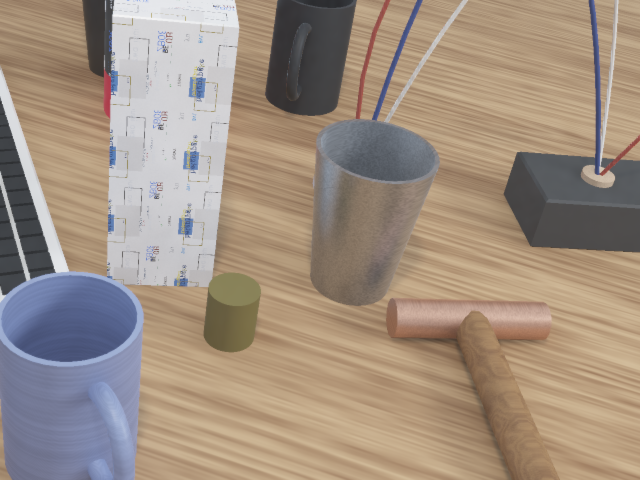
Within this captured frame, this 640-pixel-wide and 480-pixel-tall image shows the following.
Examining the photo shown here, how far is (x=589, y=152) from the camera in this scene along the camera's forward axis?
87.8cm

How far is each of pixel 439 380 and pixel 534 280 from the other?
151 mm

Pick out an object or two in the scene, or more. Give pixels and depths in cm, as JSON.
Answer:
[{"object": "box", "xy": [168, 137], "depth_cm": 54.4}]

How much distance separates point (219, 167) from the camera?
562 mm

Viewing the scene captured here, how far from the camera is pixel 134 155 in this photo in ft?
1.798

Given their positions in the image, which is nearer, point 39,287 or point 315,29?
point 39,287

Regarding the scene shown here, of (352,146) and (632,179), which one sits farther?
(632,179)

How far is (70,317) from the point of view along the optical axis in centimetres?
47.3

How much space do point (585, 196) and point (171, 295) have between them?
1.105 feet

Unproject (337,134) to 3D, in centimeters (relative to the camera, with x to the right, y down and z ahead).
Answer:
(1.2, -7.2, 61.1)

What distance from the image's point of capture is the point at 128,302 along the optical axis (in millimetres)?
453

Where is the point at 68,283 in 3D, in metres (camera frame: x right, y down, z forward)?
(-0.130, 0.022, 0.459)

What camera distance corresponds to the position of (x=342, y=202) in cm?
57.2

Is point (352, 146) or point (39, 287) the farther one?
point (352, 146)

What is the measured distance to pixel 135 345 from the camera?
429 millimetres

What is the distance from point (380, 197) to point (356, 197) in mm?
15

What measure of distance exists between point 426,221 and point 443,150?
5.02 inches

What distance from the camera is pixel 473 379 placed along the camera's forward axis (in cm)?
57.0
